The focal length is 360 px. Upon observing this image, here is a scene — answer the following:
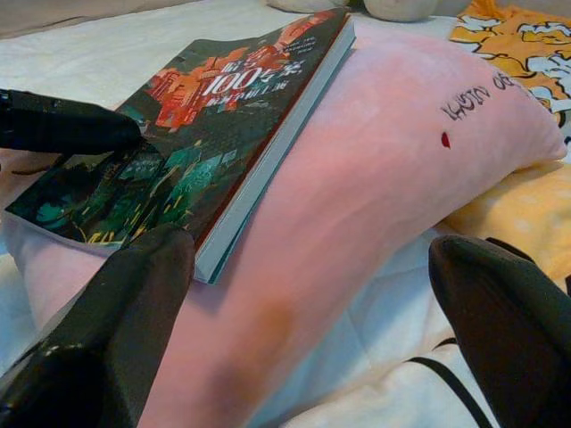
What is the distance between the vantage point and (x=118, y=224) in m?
0.175

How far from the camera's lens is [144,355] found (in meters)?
0.071

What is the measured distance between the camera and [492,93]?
25.7 centimetres

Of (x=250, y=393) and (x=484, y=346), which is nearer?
(x=484, y=346)

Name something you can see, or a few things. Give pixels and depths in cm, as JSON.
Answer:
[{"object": "book", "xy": [205, 126], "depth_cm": 20.4}, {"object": "pillow", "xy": [358, 187], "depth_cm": 17.7}]

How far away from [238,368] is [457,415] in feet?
0.379

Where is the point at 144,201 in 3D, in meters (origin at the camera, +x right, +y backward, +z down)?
(-0.069, -0.179, -0.005)

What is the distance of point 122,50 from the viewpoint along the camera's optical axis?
2.287 feet

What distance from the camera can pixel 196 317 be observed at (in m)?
0.147

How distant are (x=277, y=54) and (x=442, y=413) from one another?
22.8 centimetres

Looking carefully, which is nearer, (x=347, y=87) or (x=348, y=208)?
(x=348, y=208)

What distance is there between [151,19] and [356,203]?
3.058ft

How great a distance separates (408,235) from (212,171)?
11.2 cm

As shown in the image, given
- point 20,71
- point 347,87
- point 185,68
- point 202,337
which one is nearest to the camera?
point 202,337

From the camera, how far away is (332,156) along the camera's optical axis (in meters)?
0.184

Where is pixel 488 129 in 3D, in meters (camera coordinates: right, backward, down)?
(0.133, -0.239, -0.054)

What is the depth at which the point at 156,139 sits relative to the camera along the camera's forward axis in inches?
8.54

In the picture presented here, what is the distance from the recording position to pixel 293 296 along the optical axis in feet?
0.518
